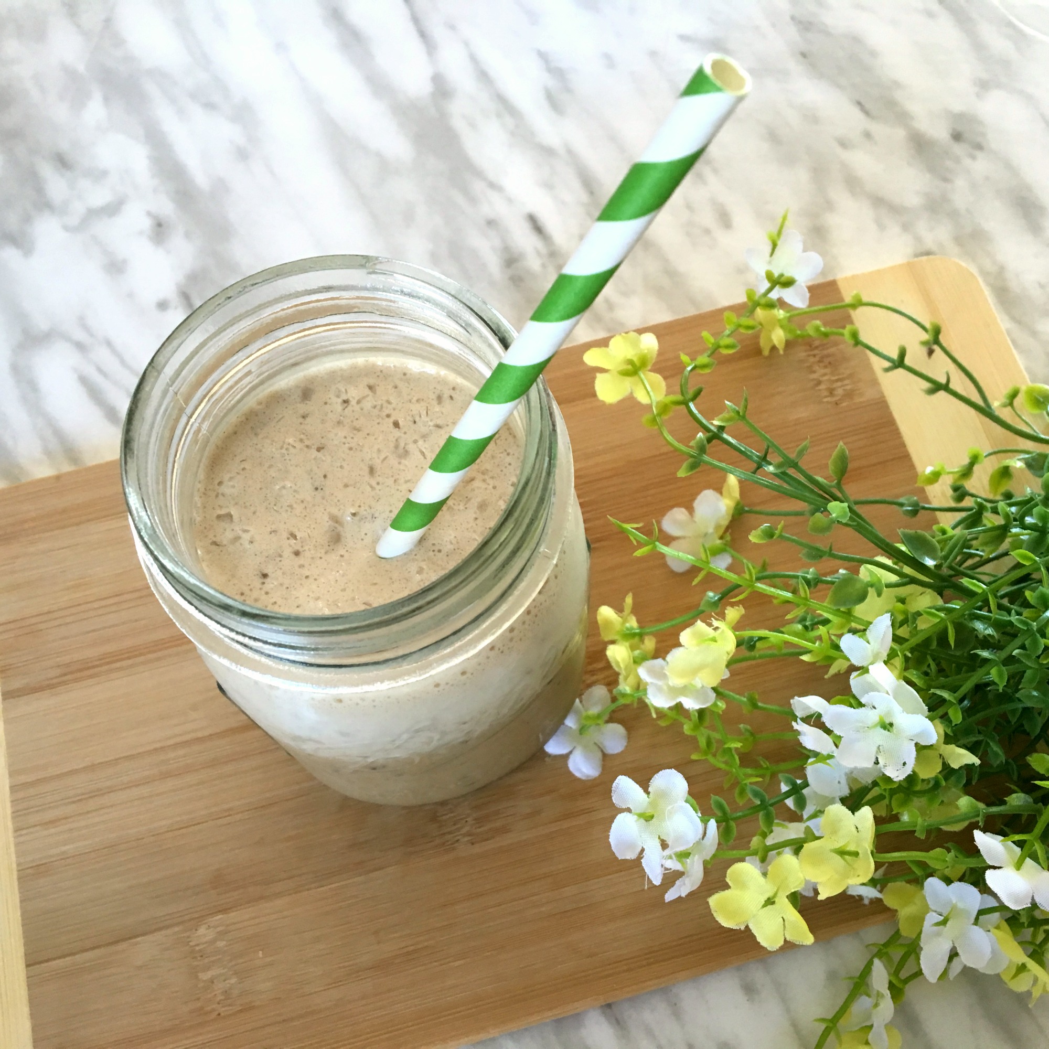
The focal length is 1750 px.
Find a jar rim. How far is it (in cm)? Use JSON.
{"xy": [388, 613], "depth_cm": 33.8}
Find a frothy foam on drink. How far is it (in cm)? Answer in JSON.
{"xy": [341, 489], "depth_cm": 39.7}
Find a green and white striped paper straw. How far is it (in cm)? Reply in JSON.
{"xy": [577, 289], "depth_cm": 31.2}
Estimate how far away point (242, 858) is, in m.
0.446
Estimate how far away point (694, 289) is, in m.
0.532
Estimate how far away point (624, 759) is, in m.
0.450
